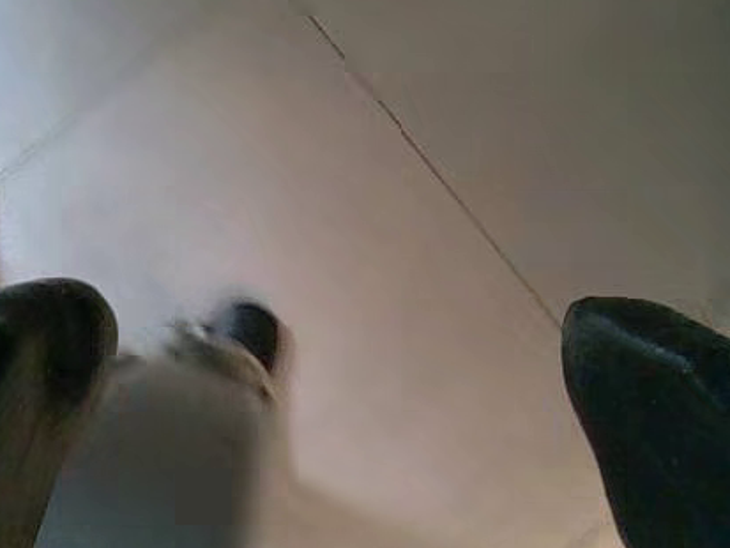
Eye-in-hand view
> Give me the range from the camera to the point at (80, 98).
Its depth is about 59.3 cm.
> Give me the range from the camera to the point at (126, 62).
Its depth is about 59.3 cm.
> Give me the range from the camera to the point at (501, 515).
Its depth is about 65.1 cm.
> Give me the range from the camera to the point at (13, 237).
Its depth is about 59.0 cm.
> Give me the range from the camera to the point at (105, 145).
Its depth is about 59.6 cm.
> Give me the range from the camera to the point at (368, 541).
Its depth is about 64.2 cm.
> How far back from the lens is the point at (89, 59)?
Roughly 59.1 cm from the viewpoint.
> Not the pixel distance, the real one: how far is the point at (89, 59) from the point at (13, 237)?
About 16.7 cm, straight-line.
